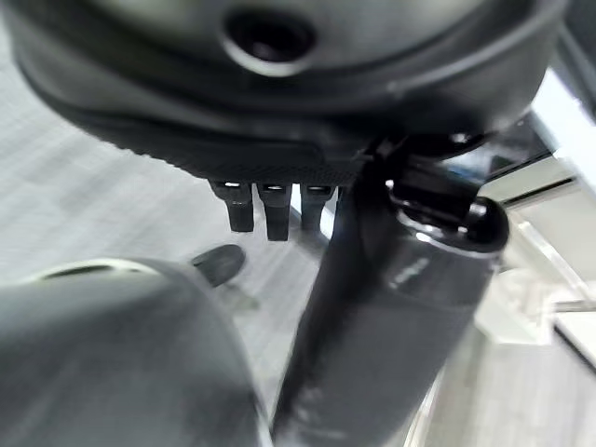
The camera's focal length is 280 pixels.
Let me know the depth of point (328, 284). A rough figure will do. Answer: around 8 centimetres
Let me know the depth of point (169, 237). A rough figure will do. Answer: around 60 centimetres
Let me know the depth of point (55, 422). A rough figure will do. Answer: around 12 centimetres
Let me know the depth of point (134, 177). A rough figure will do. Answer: around 60 centimetres
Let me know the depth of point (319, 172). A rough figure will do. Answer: around 8 centimetres
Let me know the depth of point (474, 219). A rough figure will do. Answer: around 6 centimetres
